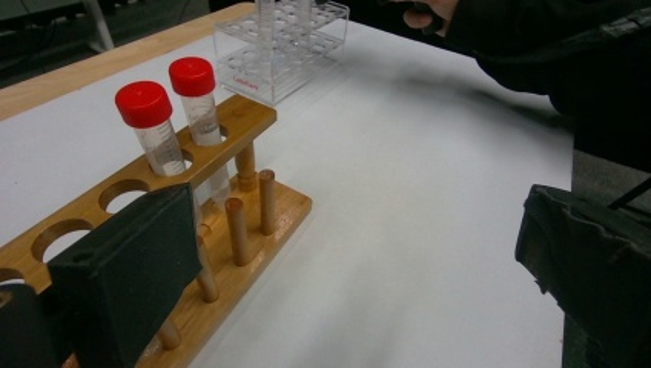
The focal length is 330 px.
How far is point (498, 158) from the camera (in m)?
0.348
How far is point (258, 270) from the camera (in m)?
0.224
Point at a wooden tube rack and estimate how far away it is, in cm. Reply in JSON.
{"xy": [244, 117], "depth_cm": 21.5}
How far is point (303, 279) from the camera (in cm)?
23.4
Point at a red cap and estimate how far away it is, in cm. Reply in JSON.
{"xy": [191, 69], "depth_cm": 16.1}
